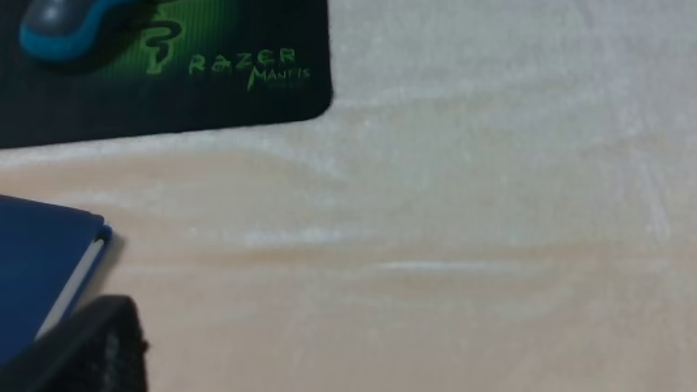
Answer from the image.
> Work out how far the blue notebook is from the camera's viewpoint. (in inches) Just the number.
16.3
